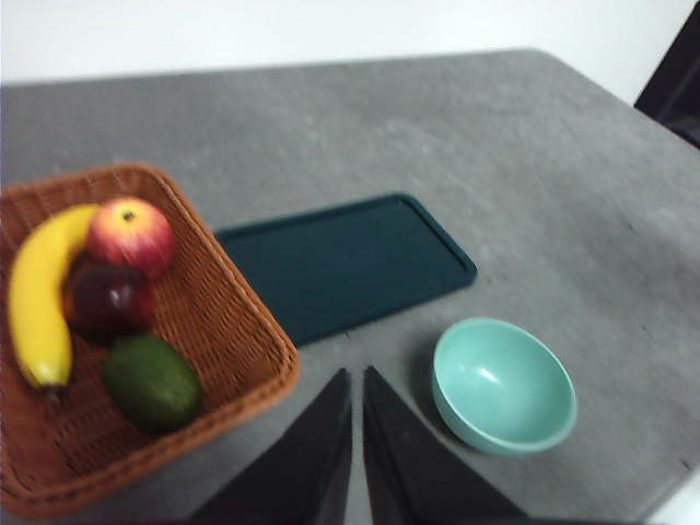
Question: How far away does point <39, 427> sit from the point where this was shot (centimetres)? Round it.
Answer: It's about 35 cm away.

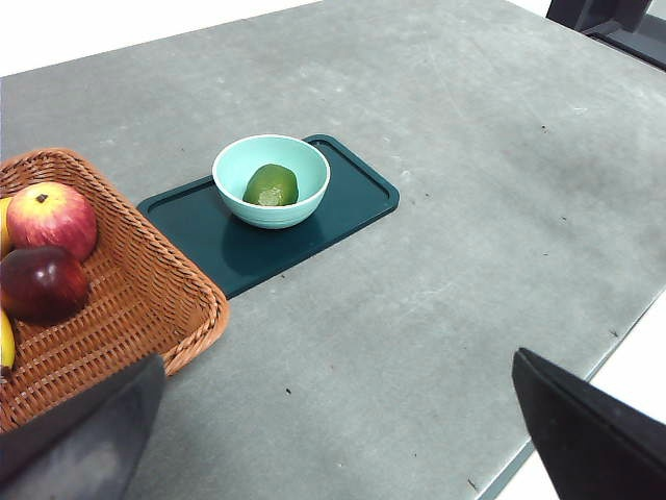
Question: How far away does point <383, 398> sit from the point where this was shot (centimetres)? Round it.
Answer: It's about 40 cm away.

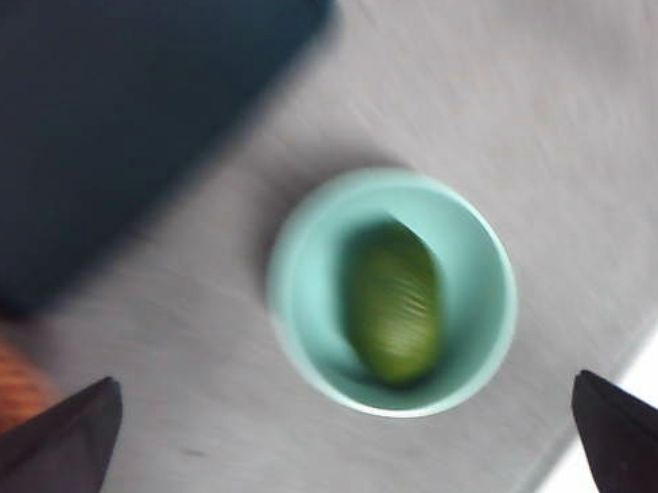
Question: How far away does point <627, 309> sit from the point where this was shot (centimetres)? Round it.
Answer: It's about 36 cm away.

